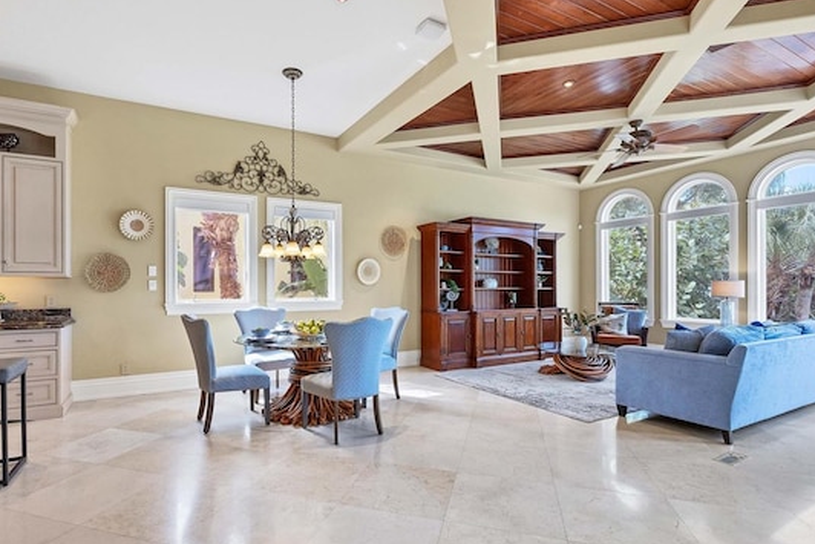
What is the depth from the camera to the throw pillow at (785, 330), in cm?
395.1
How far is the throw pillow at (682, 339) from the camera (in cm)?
387.9
